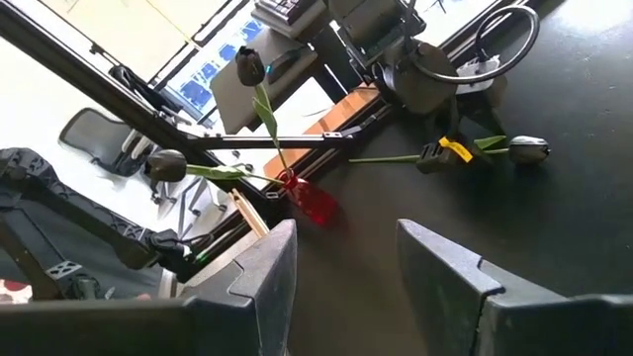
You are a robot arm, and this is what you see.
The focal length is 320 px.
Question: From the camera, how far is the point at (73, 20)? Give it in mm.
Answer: 2604mm.

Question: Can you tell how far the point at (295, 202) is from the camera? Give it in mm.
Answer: 572mm.

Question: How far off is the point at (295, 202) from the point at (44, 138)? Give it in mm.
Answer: 3348mm.

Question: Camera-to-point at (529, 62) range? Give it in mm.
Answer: 516mm.

